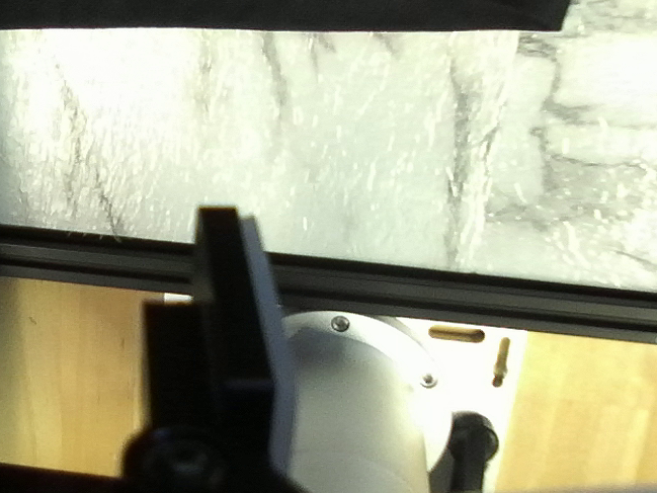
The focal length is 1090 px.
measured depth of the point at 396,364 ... 57.1 cm
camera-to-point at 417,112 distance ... 54.4 cm
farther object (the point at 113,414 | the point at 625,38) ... the point at 113,414
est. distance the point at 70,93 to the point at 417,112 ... 17.0 cm
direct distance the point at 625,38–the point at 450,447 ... 22.6 cm
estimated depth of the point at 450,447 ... 60.9 cm
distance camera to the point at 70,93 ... 54.0 cm
